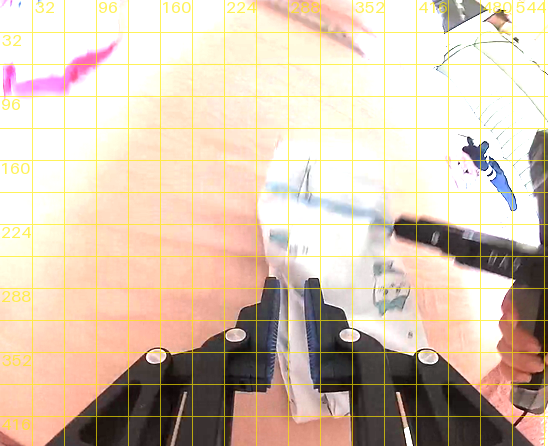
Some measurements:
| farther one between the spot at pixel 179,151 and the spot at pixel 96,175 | The spot at pixel 179,151. |
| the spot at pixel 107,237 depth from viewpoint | 0.146m. |
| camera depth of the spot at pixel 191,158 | 0.202m. |
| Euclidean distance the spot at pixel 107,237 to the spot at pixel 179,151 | 0.092m. |
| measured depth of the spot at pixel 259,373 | 0.069m. |
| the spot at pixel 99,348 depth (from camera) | 0.114m. |
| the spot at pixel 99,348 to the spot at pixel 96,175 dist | 0.120m. |
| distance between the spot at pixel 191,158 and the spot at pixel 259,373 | 0.176m. |
